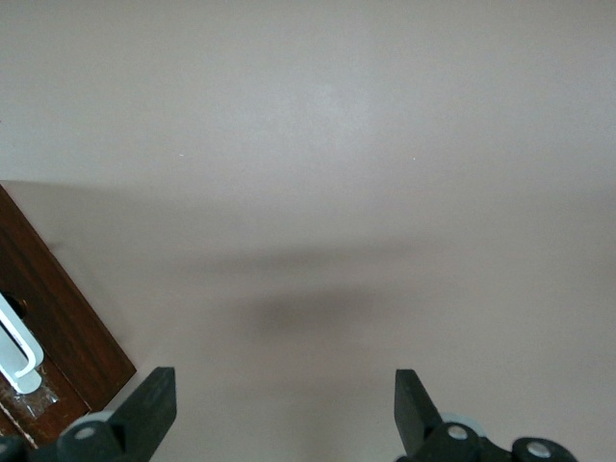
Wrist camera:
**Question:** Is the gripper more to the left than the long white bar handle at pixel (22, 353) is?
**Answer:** no

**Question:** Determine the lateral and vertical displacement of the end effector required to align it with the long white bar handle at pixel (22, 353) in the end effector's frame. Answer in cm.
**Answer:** left: 30.3 cm; down: 11.6 cm

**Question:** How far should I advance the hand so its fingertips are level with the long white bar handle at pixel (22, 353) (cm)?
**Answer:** approx. 23.0 cm

